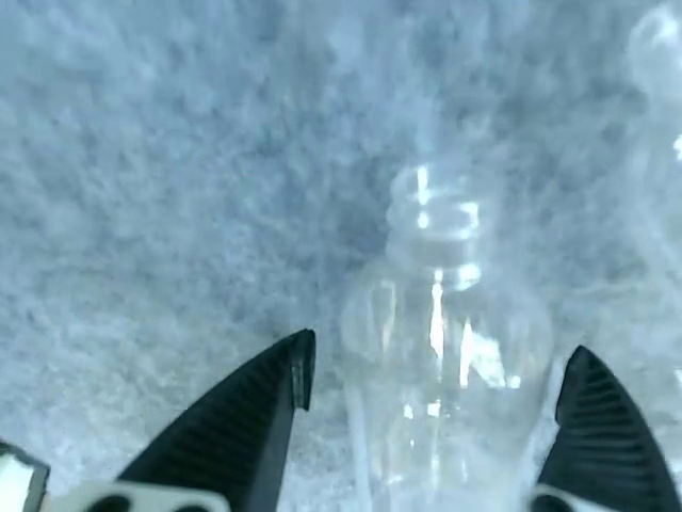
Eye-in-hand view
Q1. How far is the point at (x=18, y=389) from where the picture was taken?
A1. 141 mm.

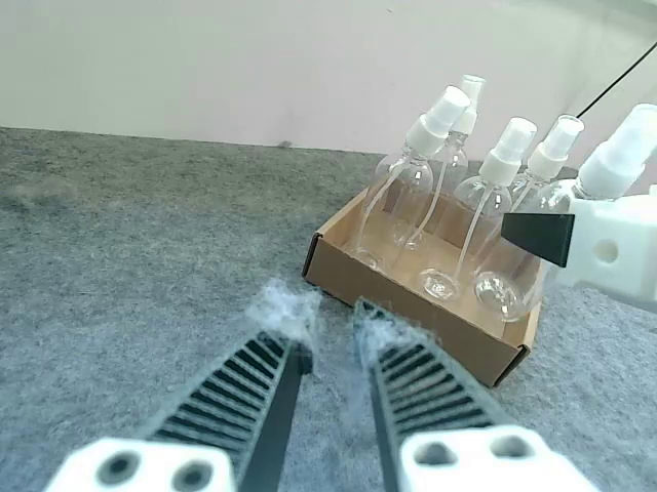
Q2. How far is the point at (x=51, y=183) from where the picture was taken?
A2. 342 mm.

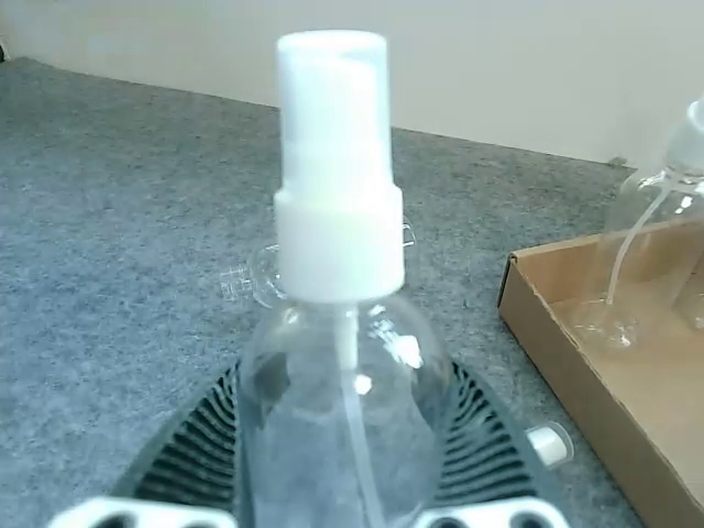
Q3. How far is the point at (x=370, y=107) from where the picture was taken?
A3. 76 mm.

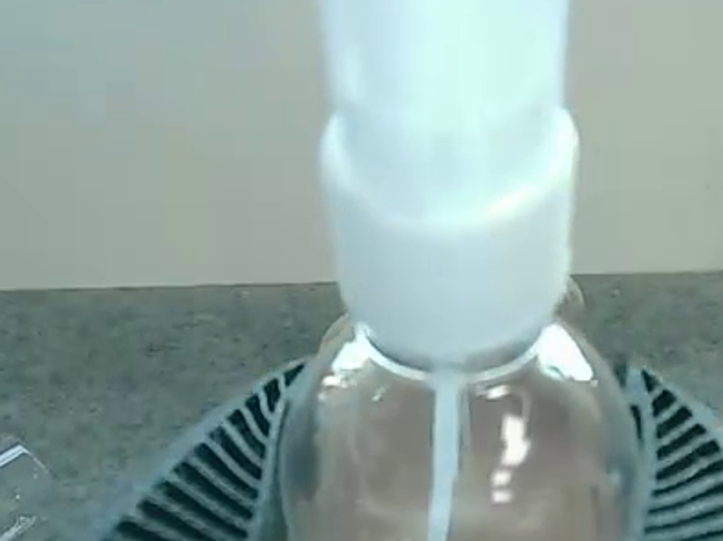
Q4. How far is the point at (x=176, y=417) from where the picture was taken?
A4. 398 mm.

